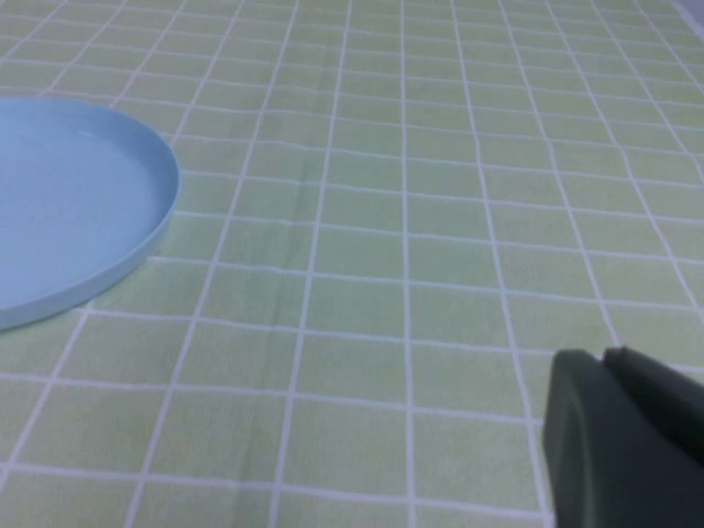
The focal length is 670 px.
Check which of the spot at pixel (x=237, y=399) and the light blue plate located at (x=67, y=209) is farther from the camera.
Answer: light blue plate located at (x=67, y=209)
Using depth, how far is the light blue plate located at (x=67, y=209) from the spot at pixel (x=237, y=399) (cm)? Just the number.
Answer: 17.1
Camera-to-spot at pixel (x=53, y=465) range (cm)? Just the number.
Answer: 26.0
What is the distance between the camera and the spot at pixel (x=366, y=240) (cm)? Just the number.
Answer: 38.7
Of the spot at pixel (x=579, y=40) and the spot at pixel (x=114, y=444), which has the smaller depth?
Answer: spot at pixel (x=114, y=444)
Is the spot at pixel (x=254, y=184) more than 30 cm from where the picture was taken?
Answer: Yep.
